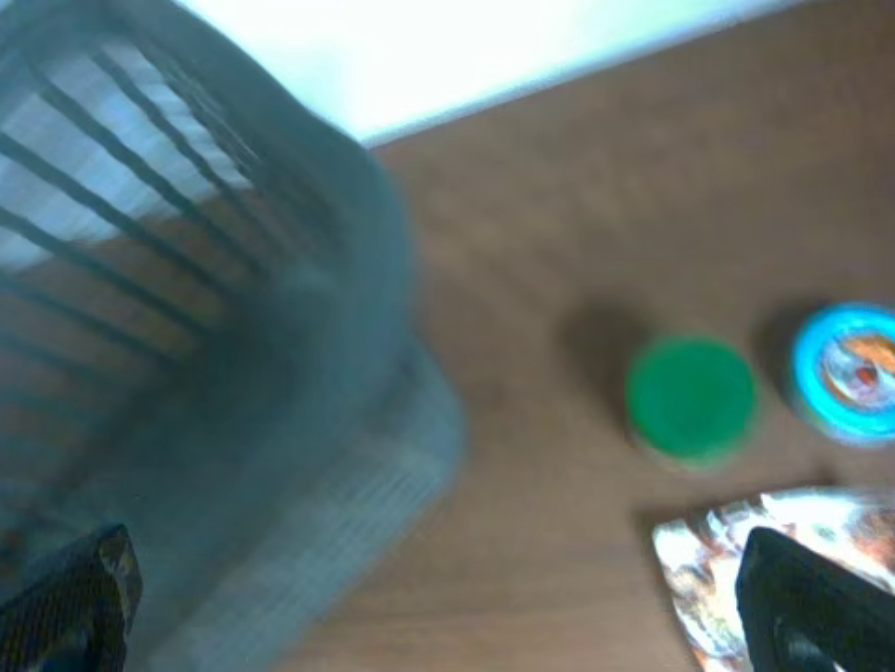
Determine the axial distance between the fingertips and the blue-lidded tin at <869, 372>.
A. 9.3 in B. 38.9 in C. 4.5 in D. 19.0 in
A
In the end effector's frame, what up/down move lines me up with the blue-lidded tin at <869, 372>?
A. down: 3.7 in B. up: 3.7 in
A
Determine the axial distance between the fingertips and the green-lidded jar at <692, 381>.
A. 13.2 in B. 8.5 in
B
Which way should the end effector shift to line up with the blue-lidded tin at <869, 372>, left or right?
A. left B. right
B
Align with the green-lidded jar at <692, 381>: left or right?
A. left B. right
B
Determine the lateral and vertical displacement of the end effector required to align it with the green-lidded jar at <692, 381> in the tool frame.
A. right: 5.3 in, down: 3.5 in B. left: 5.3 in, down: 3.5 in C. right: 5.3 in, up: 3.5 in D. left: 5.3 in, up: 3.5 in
A
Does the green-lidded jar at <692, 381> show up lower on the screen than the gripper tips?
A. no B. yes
A
